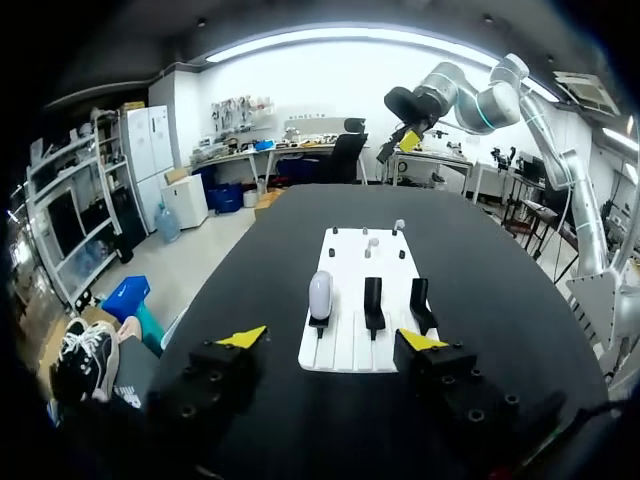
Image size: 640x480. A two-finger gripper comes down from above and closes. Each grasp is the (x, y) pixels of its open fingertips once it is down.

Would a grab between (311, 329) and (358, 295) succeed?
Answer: No

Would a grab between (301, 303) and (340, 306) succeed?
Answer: Yes

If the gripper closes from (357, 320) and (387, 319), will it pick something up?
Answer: Yes

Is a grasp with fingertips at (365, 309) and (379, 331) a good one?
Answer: No

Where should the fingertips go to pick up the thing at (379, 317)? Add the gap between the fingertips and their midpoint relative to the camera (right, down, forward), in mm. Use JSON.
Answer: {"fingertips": [[354, 313], [389, 314]], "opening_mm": 42, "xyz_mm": [44, 74, 241]}

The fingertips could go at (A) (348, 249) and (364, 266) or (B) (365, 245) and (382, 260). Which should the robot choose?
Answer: B

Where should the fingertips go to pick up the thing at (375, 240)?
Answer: [[353, 252], [388, 252]]

